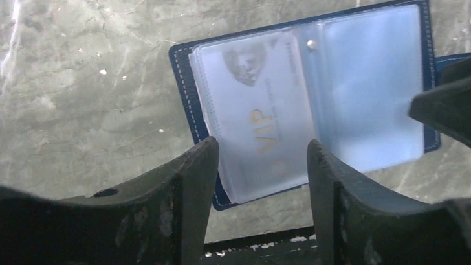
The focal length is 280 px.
Prompt: Do you know how far the fingertips are from the credit card at x=259, y=110 (mm)?
Response: 23

